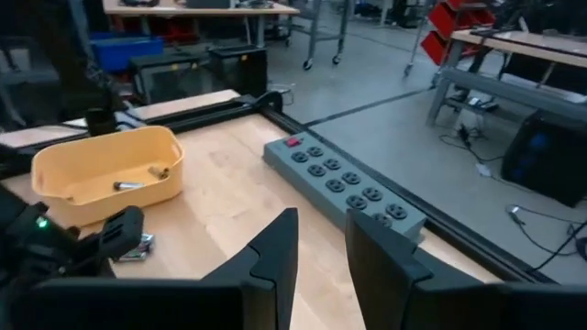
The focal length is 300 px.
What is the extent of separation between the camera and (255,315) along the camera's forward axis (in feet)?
0.137

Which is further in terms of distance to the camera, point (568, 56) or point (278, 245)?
point (568, 56)

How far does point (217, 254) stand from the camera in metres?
0.428

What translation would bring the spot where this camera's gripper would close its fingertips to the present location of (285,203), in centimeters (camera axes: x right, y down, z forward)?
(-2.8, 4.7, 41.7)

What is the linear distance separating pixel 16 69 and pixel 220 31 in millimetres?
1770

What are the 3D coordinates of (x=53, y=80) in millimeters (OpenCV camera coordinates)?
(-1856, -667, 2261)

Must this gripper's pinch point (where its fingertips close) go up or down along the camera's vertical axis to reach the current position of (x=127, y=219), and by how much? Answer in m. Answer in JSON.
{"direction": "down", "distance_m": 0.037}

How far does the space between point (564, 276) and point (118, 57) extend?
3.132 meters

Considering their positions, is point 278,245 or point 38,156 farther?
point 38,156

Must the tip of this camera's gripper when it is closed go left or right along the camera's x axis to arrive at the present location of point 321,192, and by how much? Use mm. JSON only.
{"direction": "right", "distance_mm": 33}

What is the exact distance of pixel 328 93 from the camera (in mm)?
3166

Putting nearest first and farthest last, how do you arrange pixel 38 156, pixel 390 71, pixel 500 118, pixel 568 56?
pixel 38 156
pixel 568 56
pixel 500 118
pixel 390 71

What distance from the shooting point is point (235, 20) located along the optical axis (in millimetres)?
3094

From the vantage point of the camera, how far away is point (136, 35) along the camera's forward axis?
2533mm

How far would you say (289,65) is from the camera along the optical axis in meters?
3.833

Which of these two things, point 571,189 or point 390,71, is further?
point 390,71

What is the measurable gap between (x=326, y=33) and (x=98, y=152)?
3904 mm

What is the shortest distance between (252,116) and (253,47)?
197.9 cm

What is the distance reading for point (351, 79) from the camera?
11.835 ft

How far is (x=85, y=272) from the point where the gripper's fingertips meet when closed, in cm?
31.2

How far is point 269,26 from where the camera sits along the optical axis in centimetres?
417.6

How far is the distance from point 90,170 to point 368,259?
0.578 m

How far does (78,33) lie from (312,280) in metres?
2.743

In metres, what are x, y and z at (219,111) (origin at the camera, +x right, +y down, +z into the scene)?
(-0.195, -0.143, 0.765)

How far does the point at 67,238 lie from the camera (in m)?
0.299

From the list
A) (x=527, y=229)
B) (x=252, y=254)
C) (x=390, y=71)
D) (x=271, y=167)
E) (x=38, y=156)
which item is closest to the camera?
(x=252, y=254)

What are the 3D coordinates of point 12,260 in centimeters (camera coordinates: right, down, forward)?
(-25.2, 8.3, 26.3)
